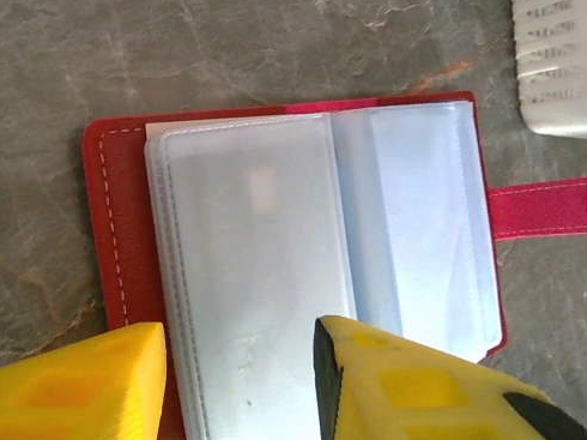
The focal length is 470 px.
- How distant is the red card holder at (538, 209) from the gripper fingertips?
A: 97 mm
B: 150 mm
- B
